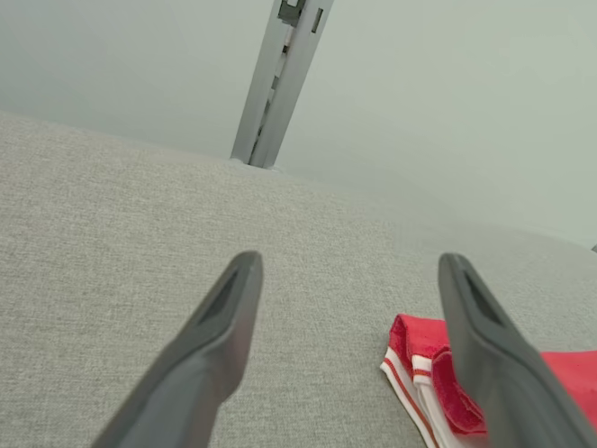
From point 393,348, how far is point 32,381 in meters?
0.183

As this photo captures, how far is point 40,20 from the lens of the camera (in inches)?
22.81

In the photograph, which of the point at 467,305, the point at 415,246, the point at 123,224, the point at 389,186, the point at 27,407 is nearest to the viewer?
the point at 467,305

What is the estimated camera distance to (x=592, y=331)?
1.261 ft

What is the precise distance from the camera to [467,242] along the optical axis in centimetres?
45.7

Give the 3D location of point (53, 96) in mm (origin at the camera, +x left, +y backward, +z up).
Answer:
(334, -630, 175)

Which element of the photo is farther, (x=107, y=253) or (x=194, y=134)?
(x=194, y=134)

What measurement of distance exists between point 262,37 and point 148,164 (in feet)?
1.178

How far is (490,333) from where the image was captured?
7.7 centimetres

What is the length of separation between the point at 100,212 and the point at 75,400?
13.7 centimetres

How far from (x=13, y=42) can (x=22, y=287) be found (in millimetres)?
501

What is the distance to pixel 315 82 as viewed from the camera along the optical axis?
0.705 meters

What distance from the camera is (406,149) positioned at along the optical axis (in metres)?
0.808

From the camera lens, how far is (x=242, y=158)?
74.9cm

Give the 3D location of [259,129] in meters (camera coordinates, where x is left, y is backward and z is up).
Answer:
(0.061, -0.732, 0.155)

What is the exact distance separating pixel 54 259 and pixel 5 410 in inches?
3.58

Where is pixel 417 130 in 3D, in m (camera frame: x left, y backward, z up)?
(-0.218, -0.792, 0.171)

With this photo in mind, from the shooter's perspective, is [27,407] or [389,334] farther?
[389,334]

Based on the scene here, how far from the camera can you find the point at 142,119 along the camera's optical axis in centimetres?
67.5

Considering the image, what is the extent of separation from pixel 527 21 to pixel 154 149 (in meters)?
0.663

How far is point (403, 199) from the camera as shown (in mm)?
870

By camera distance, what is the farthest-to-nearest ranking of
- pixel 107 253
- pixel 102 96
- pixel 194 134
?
1. pixel 194 134
2. pixel 102 96
3. pixel 107 253

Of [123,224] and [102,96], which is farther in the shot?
[102,96]
